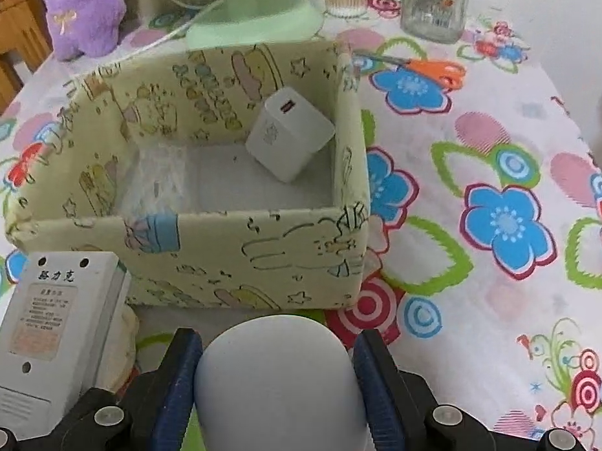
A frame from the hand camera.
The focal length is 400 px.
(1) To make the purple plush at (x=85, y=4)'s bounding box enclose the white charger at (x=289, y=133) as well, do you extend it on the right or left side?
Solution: right
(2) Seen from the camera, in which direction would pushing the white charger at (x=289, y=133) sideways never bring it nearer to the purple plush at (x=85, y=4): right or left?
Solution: right
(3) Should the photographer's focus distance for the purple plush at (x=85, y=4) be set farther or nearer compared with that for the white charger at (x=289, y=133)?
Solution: farther
